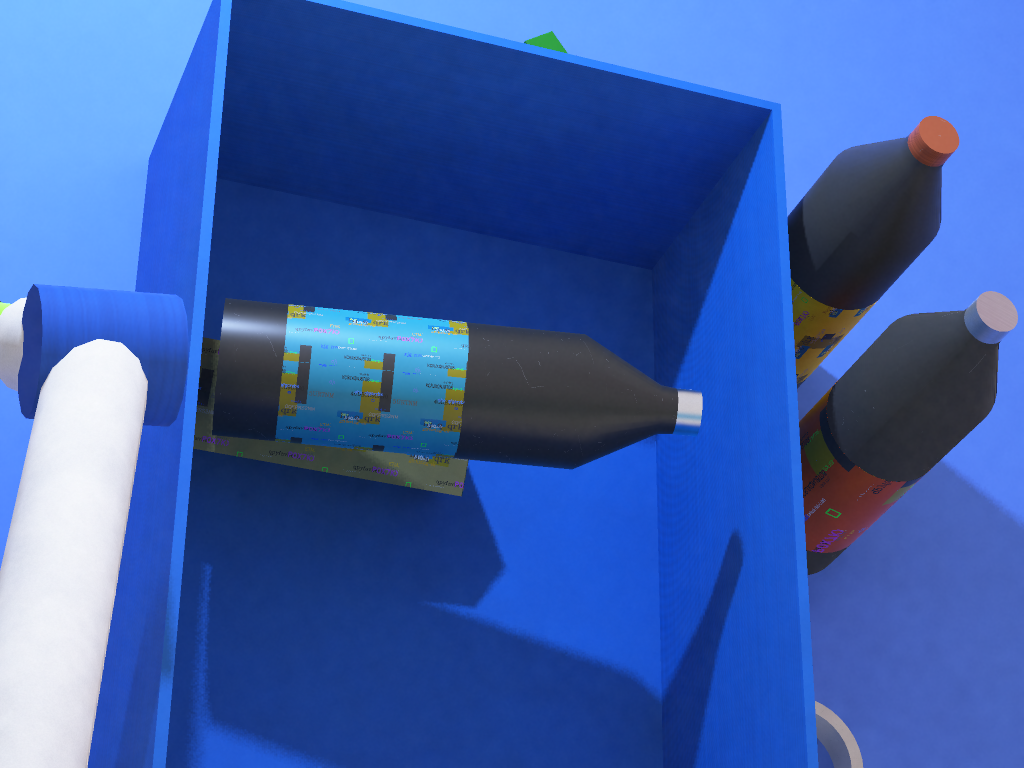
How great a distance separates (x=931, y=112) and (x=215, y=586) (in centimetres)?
79.9

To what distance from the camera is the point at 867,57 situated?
2097 millimetres

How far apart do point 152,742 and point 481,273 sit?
0.594 m

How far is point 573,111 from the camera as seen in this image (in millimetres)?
1729

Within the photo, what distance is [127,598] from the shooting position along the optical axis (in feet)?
4.980

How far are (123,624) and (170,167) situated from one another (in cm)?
33.9

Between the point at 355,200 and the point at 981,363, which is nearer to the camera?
the point at 981,363

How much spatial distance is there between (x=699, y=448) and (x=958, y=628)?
263 millimetres

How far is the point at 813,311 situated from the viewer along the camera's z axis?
1.751 metres

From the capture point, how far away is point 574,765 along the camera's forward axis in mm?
1670

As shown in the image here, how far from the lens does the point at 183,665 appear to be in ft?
5.271

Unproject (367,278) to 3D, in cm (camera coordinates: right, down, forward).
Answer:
(-10.5, -7.7, 180.5)

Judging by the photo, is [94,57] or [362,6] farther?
[94,57]

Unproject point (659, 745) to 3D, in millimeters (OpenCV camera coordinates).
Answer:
(101, 248, 1700)

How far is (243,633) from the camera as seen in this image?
64.27 inches

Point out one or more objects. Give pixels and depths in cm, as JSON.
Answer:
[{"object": "bottle", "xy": [862, 233], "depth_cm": 167.6}]

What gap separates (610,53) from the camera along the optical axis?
199.8 centimetres
